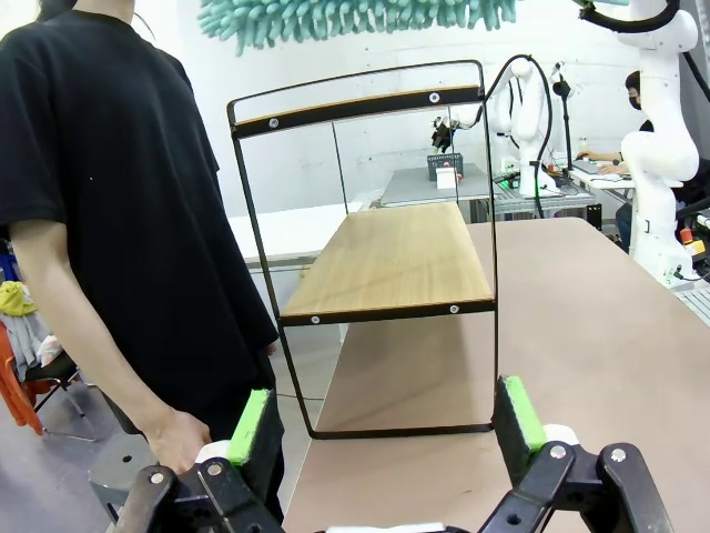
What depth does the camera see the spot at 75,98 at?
0.336 meters from the camera.

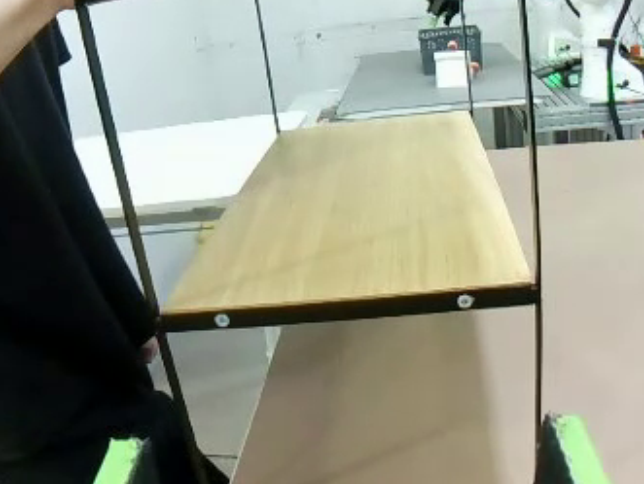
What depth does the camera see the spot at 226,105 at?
3.629 meters from the camera.

